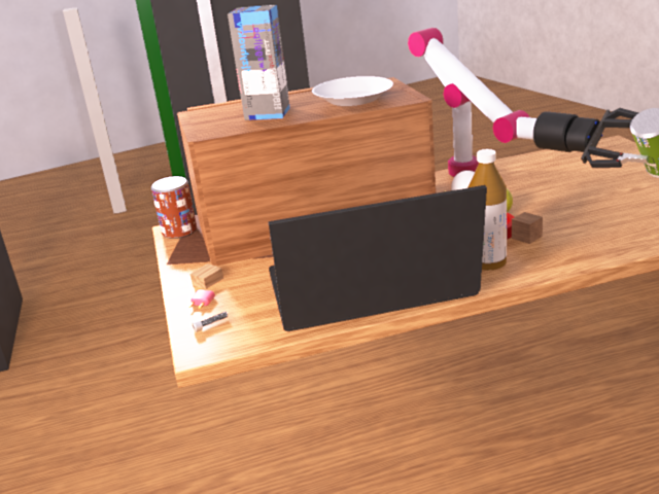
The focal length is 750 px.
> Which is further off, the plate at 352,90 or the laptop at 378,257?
The plate
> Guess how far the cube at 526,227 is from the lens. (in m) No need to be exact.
Around 1.4 metres
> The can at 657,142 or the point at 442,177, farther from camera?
The point at 442,177
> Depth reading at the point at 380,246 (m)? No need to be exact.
Around 1.1 metres
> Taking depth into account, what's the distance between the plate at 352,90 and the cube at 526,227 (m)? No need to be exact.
Around 0.4 metres
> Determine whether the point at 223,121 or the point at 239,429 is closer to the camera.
The point at 223,121
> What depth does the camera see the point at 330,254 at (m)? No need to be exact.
Around 1.1 metres
